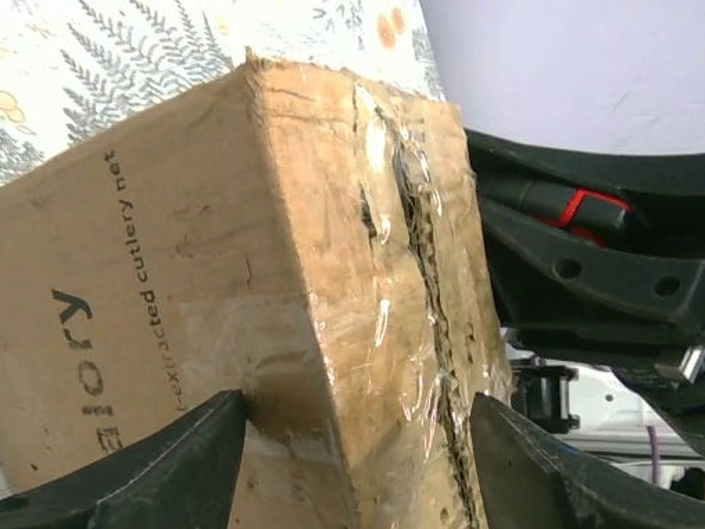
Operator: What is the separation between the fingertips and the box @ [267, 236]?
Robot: 53 mm
